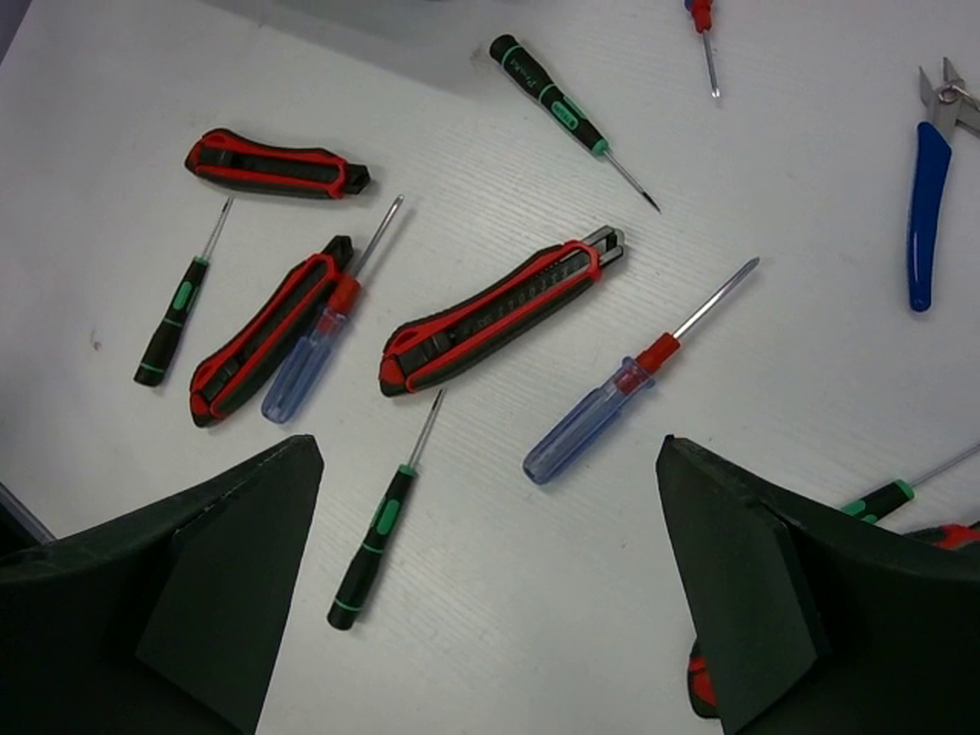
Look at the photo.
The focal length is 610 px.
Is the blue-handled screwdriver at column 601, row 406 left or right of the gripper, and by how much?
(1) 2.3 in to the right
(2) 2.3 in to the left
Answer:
1
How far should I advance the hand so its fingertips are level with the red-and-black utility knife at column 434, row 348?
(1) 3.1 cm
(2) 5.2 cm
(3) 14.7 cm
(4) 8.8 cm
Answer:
3
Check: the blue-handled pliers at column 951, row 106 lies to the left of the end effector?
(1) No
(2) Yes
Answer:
1
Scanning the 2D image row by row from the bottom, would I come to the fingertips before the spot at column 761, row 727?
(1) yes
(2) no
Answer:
2
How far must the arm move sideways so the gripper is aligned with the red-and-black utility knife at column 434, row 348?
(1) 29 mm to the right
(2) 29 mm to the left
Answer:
2
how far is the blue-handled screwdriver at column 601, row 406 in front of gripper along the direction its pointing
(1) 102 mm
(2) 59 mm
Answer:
1
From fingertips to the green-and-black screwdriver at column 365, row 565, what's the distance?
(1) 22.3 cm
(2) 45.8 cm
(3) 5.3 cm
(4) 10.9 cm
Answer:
1
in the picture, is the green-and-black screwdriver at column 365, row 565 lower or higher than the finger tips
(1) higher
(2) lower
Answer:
2
